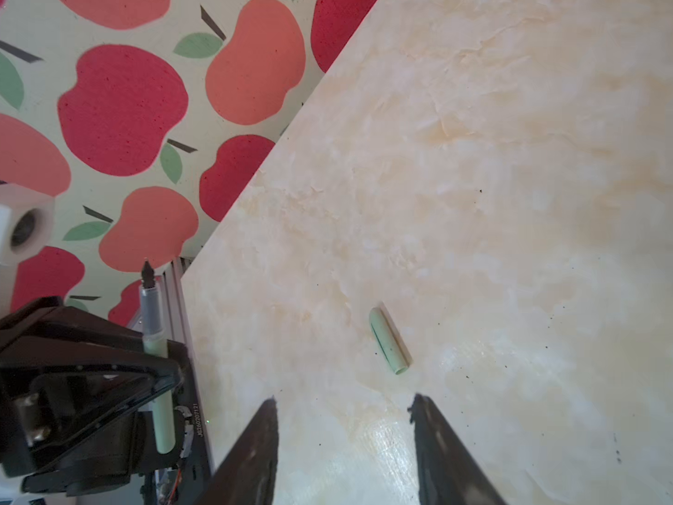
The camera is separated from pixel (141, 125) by 0.47 m.
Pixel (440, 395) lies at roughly 0.25 m from the camera.
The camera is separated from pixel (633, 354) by 0.19 m.
